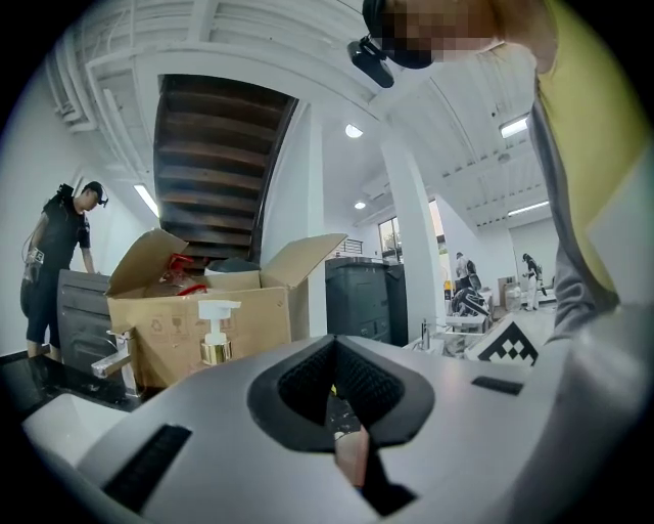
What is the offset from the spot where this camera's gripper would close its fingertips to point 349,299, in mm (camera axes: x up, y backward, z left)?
(-180, -811, -126)

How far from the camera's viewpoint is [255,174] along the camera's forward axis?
4.957ft

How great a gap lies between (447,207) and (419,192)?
5455 mm

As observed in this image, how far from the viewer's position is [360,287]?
3.232ft

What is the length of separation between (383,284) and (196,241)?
223.6 cm

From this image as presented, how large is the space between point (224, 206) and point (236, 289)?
1.286 m

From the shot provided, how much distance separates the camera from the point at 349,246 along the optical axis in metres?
5.565

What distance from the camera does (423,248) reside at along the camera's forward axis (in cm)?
104.4

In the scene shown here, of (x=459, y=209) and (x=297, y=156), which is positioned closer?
(x=297, y=156)

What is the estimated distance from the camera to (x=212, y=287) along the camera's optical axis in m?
0.713

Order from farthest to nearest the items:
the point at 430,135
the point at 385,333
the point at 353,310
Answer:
the point at 430,135 > the point at 385,333 > the point at 353,310

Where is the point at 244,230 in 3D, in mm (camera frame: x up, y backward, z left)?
(405, -1890, 1109)

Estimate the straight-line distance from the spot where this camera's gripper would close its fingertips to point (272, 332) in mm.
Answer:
331

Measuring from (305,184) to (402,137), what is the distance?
1.308 meters

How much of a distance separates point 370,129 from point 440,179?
5.880 ft

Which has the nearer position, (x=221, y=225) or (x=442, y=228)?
(x=221, y=225)

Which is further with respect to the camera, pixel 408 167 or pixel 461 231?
pixel 461 231

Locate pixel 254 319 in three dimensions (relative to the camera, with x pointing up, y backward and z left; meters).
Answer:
(-0.147, -0.351, 0.182)

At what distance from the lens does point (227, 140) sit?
3.698 feet

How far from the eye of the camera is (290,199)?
1097 millimetres

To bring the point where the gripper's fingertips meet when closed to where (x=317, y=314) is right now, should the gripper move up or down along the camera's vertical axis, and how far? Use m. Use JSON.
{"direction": "down", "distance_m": 0.198}

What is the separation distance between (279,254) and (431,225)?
118.1cm

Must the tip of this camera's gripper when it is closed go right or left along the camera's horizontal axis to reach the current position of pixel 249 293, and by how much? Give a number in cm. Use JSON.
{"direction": "left", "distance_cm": 19.9}

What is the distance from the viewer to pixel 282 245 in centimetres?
118.7

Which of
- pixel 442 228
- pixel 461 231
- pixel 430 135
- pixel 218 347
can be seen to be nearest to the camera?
pixel 218 347

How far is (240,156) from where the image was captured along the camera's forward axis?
1259 mm

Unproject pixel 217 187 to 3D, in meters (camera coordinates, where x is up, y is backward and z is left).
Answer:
(0.823, -1.416, 1.242)
